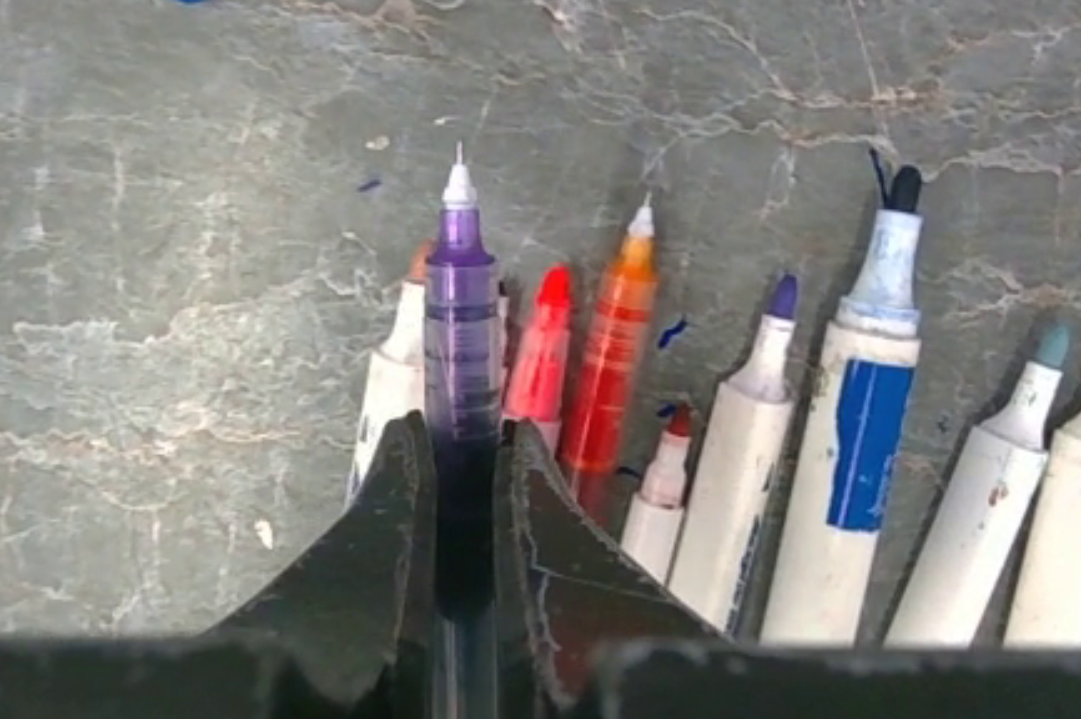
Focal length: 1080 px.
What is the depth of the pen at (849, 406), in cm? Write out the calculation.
True size ≈ 1.4 cm
Endpoints: (814, 399), (902, 418)
Apparent size = √((902 - 814)² + (418 - 399)²) = 90 px
Depth = focal length · true size / apparent size = 1080 · 1.4 / 90 = 16.8 cm
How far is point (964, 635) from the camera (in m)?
0.18
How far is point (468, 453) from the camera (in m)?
0.13
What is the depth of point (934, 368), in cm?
18.2
